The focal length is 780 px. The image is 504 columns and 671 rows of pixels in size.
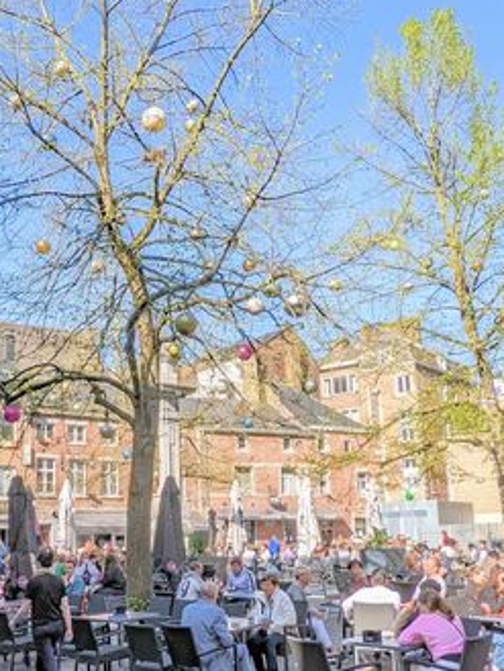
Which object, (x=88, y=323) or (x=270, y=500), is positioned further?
(x=270, y=500)

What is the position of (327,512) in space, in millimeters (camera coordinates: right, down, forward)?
(4502, 10955, 47885)

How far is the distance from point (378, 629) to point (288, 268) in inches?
210

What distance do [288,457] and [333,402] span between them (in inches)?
320

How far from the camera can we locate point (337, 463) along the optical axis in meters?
19.2

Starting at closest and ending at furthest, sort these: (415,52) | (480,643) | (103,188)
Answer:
(480,643)
(103,188)
(415,52)

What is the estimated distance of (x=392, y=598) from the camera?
9785 millimetres

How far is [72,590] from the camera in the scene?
15087 millimetres

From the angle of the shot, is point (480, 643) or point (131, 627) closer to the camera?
point (480, 643)

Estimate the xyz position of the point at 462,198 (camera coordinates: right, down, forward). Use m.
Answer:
(4.78, -3.09, 19.04)

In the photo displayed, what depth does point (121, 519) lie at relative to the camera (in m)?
42.0

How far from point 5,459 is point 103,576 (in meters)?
25.7

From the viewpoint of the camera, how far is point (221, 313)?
12.3 m

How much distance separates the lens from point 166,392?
12552 mm

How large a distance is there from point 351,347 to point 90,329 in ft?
17.0

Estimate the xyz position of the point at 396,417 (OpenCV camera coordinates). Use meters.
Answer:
(3.30, 1.94, 18.50)

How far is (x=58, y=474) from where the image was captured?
41.3m

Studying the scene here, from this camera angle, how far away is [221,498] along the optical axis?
4554 cm

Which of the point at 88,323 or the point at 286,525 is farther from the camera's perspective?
the point at 286,525

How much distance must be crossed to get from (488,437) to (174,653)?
1124 centimetres

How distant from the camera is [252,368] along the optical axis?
14.0m

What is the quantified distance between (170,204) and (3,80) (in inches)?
125

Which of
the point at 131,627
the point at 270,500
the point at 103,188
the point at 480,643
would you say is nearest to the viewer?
the point at 480,643
